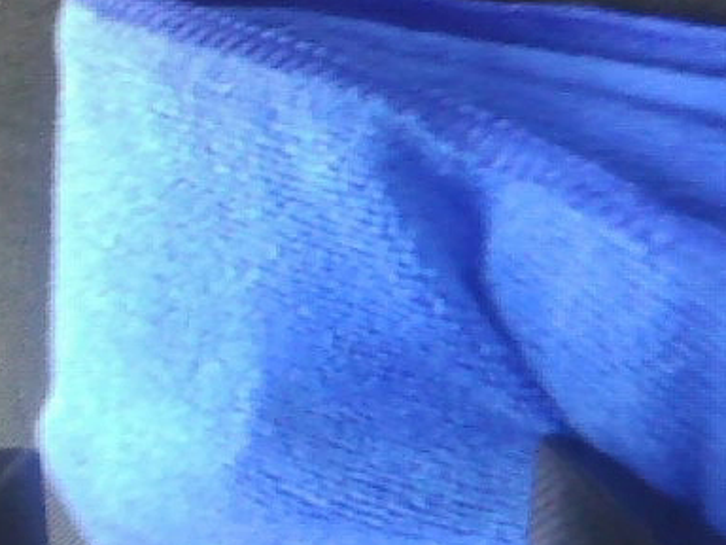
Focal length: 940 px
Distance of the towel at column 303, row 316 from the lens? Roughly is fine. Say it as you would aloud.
Thirteen centimetres
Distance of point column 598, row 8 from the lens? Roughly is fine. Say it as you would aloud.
Fourteen centimetres
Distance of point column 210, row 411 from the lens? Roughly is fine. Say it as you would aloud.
Fourteen centimetres
